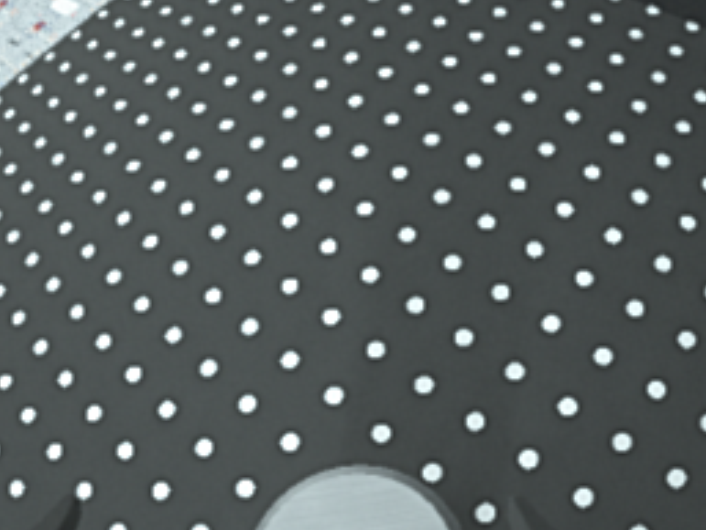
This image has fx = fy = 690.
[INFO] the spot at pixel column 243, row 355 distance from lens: 0.383m
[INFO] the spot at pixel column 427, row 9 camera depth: 0.513m
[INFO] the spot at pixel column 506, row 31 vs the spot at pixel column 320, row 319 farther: the spot at pixel column 506, row 31
